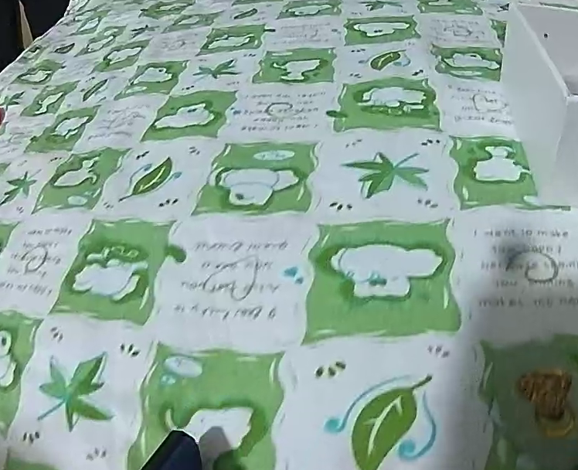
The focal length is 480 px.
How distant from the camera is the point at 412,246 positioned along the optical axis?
147 millimetres

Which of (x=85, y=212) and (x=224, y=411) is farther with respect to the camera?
(x=85, y=212)

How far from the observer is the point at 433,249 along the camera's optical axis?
14.5 centimetres

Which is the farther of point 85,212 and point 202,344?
point 85,212

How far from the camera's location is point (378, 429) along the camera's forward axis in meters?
0.109

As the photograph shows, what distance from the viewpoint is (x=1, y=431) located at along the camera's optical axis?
12.6 cm

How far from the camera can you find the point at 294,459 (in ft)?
0.351

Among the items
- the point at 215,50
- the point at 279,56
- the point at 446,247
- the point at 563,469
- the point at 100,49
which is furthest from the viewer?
the point at 100,49

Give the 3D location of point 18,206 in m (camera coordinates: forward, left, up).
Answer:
(0.211, 0.137, 0.019)

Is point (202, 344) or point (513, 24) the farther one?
point (513, 24)

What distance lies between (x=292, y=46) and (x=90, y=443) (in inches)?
9.15

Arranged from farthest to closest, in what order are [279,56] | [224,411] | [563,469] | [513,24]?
1. [279,56]
2. [513,24]
3. [224,411]
4. [563,469]

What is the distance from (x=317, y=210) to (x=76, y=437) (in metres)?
0.107

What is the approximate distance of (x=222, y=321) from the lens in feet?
0.459

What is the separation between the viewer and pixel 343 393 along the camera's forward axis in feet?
0.384

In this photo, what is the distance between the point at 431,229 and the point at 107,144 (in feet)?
0.547

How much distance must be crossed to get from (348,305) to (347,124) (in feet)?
0.307

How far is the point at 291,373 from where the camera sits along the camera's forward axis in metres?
0.124

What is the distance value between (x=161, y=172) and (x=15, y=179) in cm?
10.2

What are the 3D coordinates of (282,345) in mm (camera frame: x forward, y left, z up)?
(130, 2, -31)

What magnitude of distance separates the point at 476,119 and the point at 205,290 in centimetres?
13.4

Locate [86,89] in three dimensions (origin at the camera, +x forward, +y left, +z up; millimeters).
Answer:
(292, 140, 100)

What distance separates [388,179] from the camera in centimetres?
17.1
